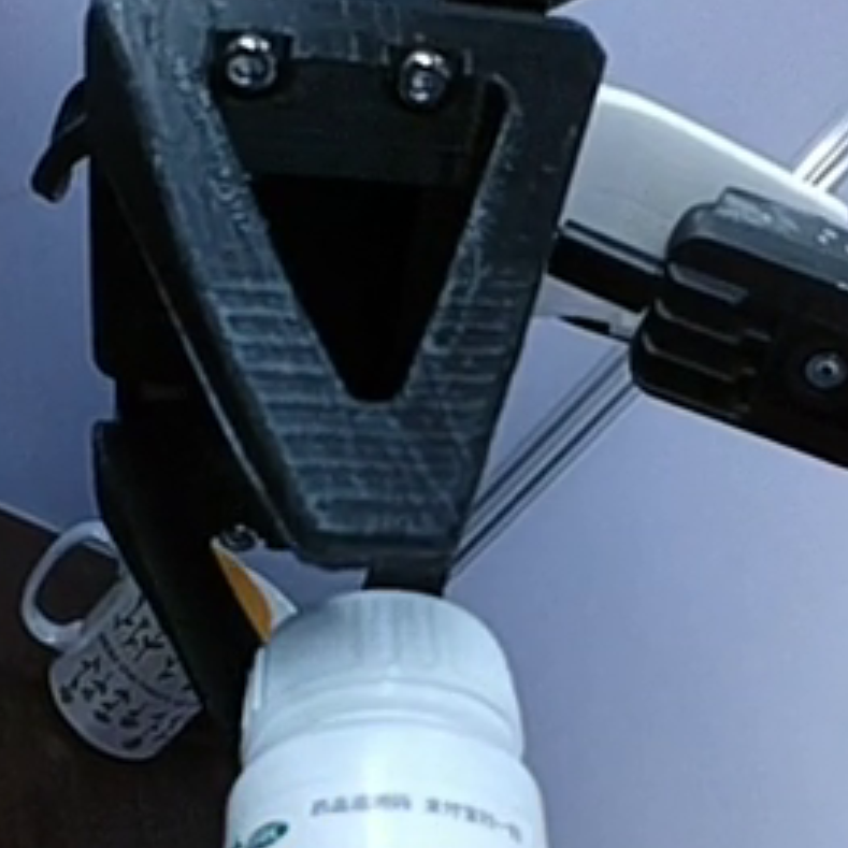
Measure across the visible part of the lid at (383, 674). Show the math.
Actual span ≈ 2.7 cm
Edge pixels: (252, 676), (510, 673)
Apparent span = √((510 - 252)² + (676 - 673)²) = 258 px
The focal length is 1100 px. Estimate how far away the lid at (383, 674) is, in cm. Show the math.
Depth = focal length × actual span / apparent span = 1100 × 2.7 / 258 = 11.5 cm
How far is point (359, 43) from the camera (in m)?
0.12
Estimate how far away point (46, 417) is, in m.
0.77
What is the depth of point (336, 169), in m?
0.13
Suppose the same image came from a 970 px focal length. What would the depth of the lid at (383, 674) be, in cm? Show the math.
Depth = focal length × actual span / apparent span = 970 × 2.7 / 258 = 10.2 cm
